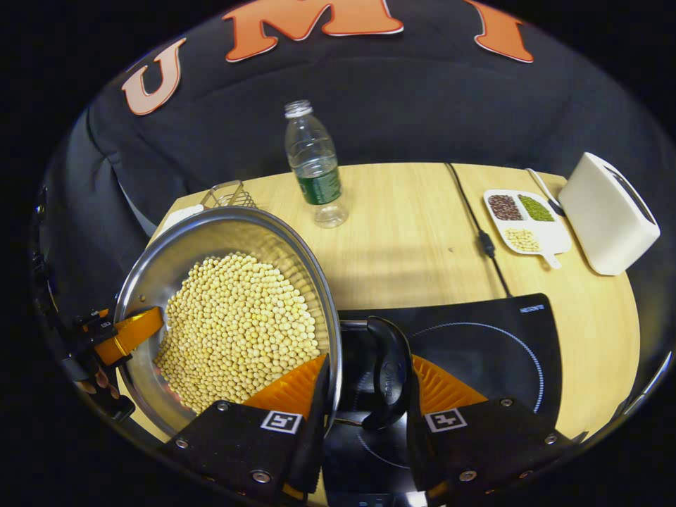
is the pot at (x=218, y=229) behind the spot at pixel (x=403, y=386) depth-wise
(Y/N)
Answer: Y
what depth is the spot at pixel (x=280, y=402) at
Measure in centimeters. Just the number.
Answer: 7.9
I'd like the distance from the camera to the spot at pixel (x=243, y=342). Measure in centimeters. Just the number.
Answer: 17.9
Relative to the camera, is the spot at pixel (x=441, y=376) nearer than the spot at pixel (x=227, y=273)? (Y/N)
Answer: Y
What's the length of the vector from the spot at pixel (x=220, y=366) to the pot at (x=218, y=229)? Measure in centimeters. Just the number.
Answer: 15.0
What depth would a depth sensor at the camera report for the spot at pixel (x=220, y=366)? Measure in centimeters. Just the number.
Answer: 16.4
